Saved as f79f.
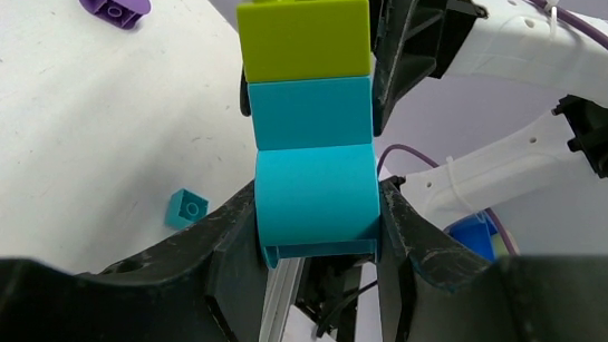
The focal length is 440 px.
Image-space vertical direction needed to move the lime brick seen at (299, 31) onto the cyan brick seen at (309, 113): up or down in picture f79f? Down.
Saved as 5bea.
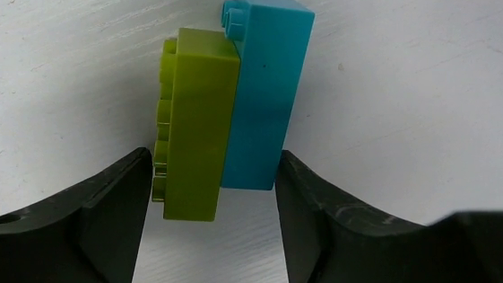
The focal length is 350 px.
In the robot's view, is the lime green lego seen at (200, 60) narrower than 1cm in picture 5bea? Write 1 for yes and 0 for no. 0
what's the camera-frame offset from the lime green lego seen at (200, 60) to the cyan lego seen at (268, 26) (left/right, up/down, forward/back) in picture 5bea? Right by 2.0cm / up by 0.9cm / back by 0.3cm.
